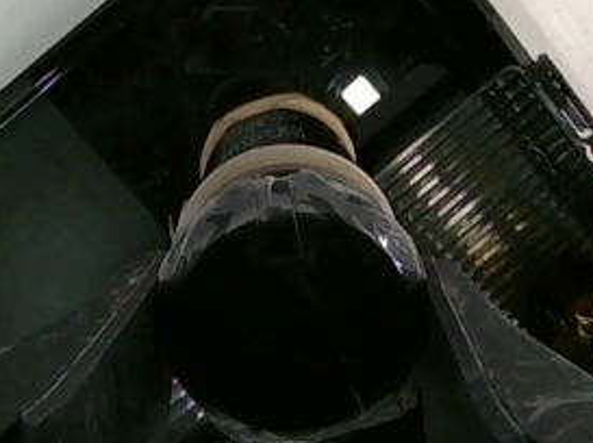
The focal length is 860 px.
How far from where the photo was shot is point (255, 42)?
280 millimetres

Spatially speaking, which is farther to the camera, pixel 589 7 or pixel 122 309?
pixel 589 7

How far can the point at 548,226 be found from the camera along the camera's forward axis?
0.965 feet

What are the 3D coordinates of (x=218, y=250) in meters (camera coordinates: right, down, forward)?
(-0.011, 0.004, 0.127)

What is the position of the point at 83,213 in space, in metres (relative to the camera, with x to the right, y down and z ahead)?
(-0.071, -0.003, 0.288)

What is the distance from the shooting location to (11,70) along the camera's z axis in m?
0.28

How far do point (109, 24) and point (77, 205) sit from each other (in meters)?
0.06

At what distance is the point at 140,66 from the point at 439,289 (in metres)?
0.18

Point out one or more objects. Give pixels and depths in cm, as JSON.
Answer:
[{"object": "black tray", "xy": [20, 226], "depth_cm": 28.8}]

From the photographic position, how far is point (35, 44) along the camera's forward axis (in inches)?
11.07

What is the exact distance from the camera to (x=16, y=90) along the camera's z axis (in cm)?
27.0

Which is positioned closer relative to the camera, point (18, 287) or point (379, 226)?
point (379, 226)

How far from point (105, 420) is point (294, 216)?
40 millimetres

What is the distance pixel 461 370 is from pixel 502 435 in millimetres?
22

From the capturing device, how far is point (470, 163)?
287 millimetres

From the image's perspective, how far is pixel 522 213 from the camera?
293 millimetres

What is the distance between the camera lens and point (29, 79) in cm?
27.1

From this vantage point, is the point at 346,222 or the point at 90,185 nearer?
the point at 346,222
